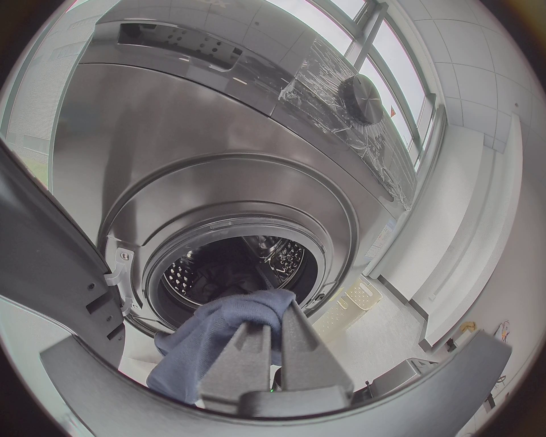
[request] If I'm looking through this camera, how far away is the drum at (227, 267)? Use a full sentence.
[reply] From the viewpoint of this photo, the drum at (227, 267) is 0.407 meters away.
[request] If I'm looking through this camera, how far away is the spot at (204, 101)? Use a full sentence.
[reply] From the viewpoint of this photo, the spot at (204, 101) is 0.093 meters away.
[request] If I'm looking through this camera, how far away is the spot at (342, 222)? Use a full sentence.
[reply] From the viewpoint of this photo, the spot at (342, 222) is 0.224 meters away.
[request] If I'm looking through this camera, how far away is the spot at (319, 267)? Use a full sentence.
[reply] From the viewpoint of this photo, the spot at (319, 267) is 0.252 meters away.
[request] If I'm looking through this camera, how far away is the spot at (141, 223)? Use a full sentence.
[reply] From the viewpoint of this photo, the spot at (141, 223) is 0.124 meters away.
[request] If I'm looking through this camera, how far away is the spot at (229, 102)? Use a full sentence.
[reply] From the viewpoint of this photo, the spot at (229, 102) is 0.099 meters away.
